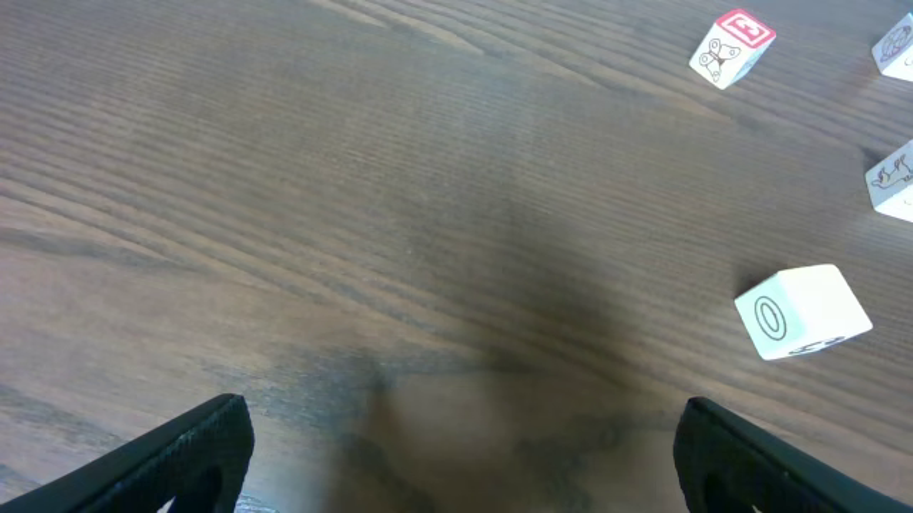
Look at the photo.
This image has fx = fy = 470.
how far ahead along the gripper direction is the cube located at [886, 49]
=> 0.288 m
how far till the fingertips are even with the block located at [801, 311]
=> 0.085 m
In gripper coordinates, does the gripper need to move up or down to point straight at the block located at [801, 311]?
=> down
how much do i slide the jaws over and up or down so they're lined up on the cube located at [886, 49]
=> right 0.302 m; up 0.061 m
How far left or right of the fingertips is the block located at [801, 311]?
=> right 0.137 m
